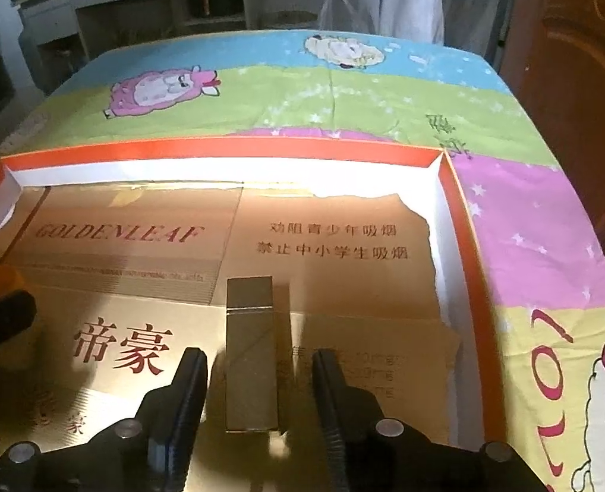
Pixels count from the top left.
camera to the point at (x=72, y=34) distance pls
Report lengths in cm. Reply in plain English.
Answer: The camera sees the point at (x=72, y=34) at a depth of 131cm.
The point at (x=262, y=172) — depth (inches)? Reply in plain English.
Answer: Relative to the camera, the point at (x=262, y=172) sits at a depth of 8in.
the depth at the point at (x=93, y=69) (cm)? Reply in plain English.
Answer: The point at (x=93, y=69) is at a depth of 38cm.
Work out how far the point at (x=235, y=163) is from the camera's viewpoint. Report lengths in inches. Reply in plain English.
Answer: The point at (x=235, y=163) has a depth from the camera of 8in.
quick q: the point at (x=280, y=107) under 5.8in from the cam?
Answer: no
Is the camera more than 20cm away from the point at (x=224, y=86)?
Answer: yes
